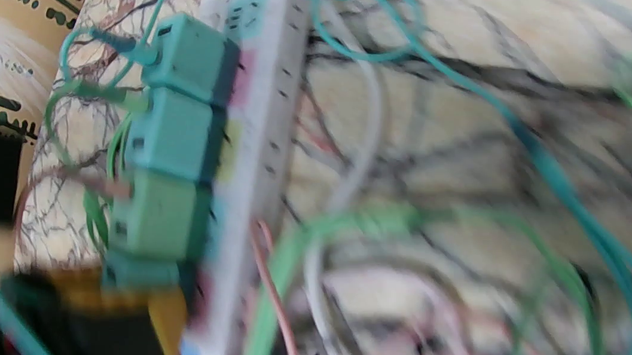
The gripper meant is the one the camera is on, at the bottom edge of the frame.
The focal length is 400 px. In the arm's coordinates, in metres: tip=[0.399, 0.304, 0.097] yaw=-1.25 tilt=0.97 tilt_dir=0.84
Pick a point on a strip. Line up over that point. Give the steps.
Strip: pixel (268, 31)
Going straight down, the gripper lands at: (405, 305)
Offset right in the image ~ -0.055 m
Offset up in the image ~ 0.146 m
Image right, in the arm's axes = (cos(yaw), sin(yaw)) = (cos(-1.25), sin(-1.25)) = (0.315, -0.949)
Image up, in the arm's axes = (-sin(yaw), cos(yaw)) = (0.949, 0.315)
Move = offset right * image right + offset up * image up = -0.055 * (0.315, -0.949) + 0.146 * (0.949, 0.315) = (0.121, 0.098) m
Target = tip + move = (0.399, 0.304) + (0.121, 0.098) = (0.520, 0.402) m
Distance to move = sqrt(0.121**2 + 0.098**2) = 0.156 m
Lined up before the move (within 0.02 m)? 0.156 >= 0.02, so no
